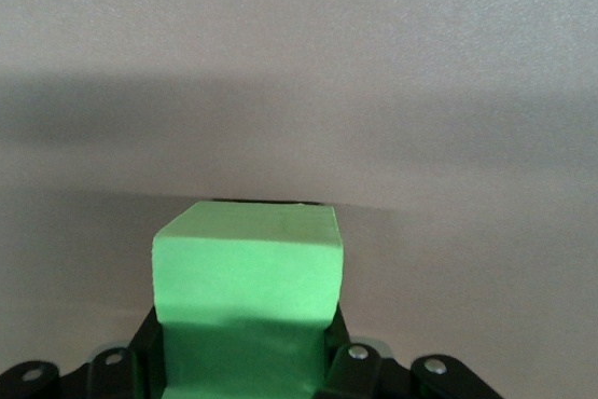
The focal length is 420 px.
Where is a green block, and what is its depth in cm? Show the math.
Pixel: (247, 273)
Endpoints: (157, 310), (334, 310)
Size in the image = 334 - 157 = 177 px
Real size ≈ 5.2 cm
Depth = focal length × real size / size in the image = 420 × 5.2 / 177 = 12.3 cm
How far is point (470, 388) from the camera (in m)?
0.097
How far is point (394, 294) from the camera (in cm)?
19.6
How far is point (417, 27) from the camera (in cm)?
16.6
